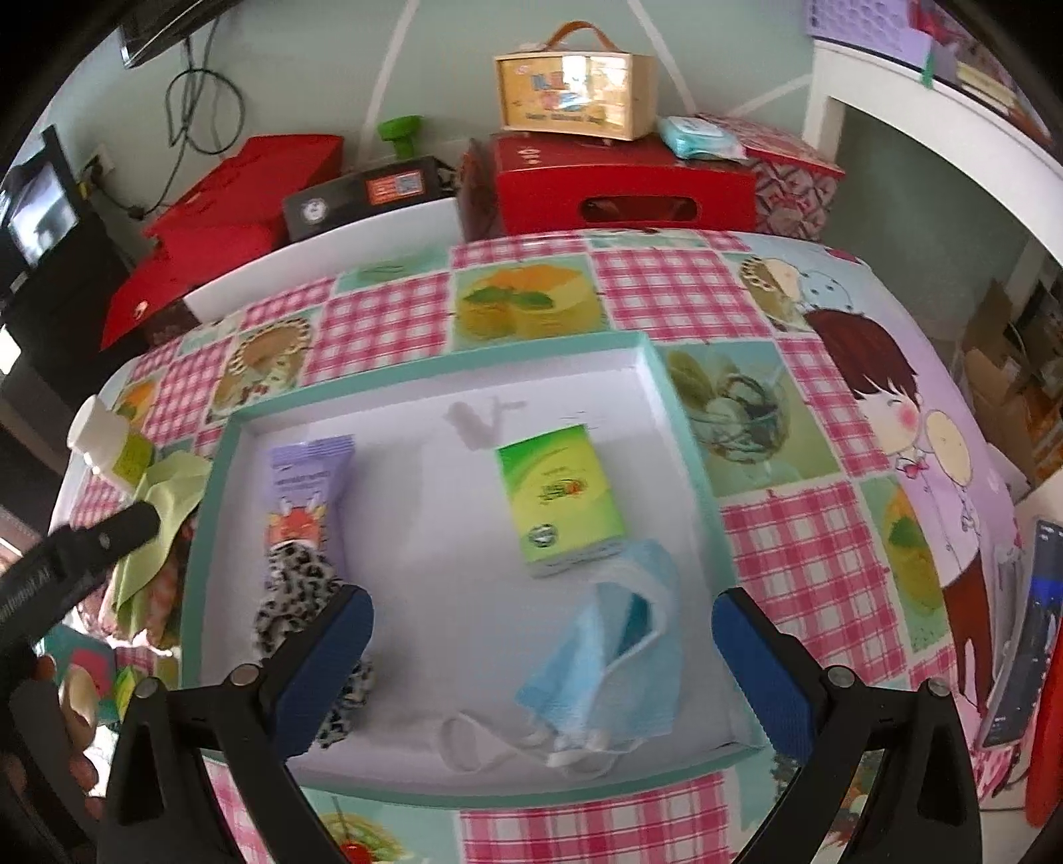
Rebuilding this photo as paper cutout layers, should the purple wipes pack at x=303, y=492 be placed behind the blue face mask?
yes
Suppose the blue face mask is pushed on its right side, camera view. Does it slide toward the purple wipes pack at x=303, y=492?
yes
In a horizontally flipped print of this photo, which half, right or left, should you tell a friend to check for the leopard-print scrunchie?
right
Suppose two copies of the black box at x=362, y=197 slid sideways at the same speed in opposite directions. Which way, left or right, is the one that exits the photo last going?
right
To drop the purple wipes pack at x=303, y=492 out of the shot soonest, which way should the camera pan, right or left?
right
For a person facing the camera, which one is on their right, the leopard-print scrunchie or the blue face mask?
the leopard-print scrunchie
